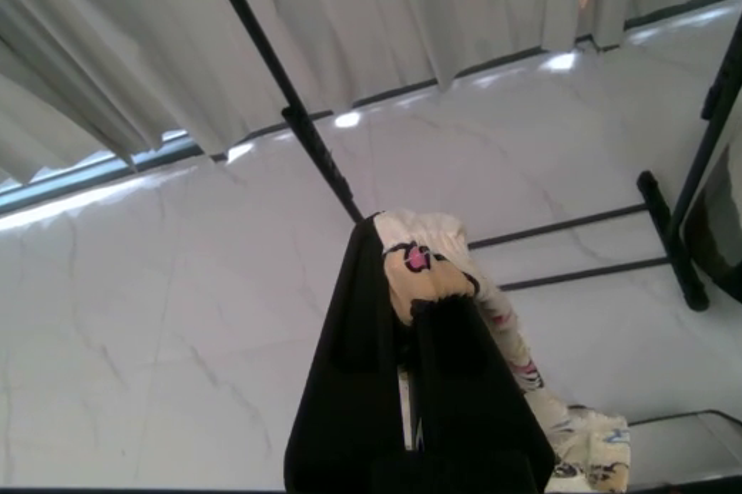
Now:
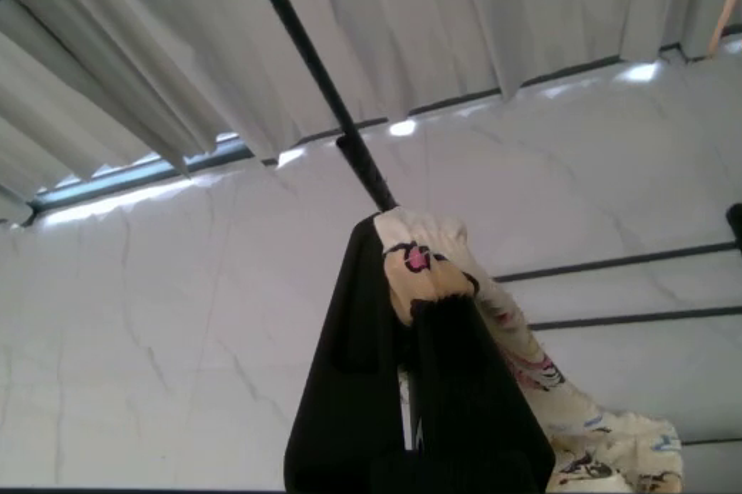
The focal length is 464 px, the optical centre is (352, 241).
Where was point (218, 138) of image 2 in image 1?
[165, 137]
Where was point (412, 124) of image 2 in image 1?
[356, 116]
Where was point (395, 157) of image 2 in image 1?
[342, 147]
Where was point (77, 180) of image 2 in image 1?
[16, 185]
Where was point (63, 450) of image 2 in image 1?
[13, 459]
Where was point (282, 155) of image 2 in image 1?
[231, 151]
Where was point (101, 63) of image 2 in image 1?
[41, 60]
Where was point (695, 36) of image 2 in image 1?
[603, 28]
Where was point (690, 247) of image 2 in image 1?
[608, 211]
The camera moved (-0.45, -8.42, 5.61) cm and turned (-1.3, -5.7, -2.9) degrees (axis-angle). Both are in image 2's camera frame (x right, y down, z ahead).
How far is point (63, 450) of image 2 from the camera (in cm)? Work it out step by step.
Match in image 1: (13, 459)
Lens distortion: small
Corrected for the turn = (13, 459) rotated by (1.3, 5.7, 2.9) degrees = (73, 418)
Disparity in y = 418 - 450 = -32 px
Pixels from centre = 418 - 241 = 177 px
Depth = (focal length · move down - pixels from centre · move ahead) / disparity = (464 · (-8.42) - 177 · 5.61) / (-32) = (-3906.88 - 992.97) / (-32) = -4899.85 / (-32) = 153.1 cm
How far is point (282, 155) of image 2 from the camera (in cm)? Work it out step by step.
Match in image 1: (231, 151)
Lens distortion: small
Corrected for the turn = (231, 151) rotated by (1.3, 5.7, 2.9) degrees = (284, 137)
Disparity in y = 137 - 155 = -18 px
Pixels from centre = 137 - 241 = -104 px
Depth = (focal length · move down - pixels from centre · move ahead) / disparity = (464 · (-8.42) - (-104) · 5.61) / (-18) = (-3906.88 - (-583.44)) / (-18) = -3323.44 / (-18) = 184.6 cm
